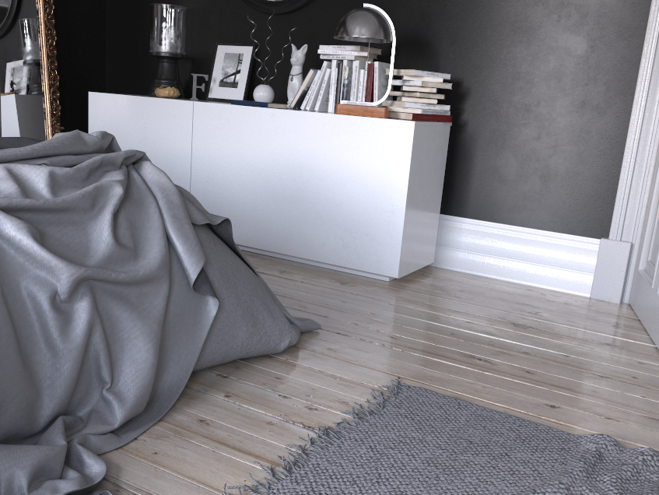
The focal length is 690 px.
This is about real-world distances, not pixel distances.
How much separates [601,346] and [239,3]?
3266 millimetres

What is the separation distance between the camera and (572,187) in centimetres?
389

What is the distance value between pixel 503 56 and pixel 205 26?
2161mm

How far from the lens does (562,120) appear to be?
3.86 m

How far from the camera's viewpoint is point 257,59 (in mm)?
4378

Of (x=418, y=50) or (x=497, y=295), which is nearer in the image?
(x=497, y=295)

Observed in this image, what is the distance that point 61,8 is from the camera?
501 centimetres

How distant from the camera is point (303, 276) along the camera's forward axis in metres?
3.80

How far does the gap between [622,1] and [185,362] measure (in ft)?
9.63

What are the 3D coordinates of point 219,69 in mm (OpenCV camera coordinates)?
(-778, -1249, 4852)

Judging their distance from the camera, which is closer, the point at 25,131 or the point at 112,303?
the point at 112,303

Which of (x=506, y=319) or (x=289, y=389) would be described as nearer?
(x=289, y=389)

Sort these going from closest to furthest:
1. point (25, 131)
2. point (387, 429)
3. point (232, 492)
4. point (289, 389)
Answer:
point (232, 492) < point (387, 429) < point (289, 389) < point (25, 131)

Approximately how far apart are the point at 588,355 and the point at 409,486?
146 centimetres

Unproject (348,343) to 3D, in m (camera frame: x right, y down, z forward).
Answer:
(0.08, 0.39, 2.82)

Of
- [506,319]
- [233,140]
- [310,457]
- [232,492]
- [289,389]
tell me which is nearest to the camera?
[232,492]

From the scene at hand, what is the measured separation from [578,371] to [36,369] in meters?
1.99

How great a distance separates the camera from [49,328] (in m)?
1.82

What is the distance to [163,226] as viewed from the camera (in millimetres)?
2239

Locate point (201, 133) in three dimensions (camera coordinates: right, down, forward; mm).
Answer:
(-791, -706, 4265)

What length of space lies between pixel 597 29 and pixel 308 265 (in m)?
2.02

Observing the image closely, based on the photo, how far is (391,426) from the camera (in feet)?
6.92

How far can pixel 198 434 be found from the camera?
1968 millimetres
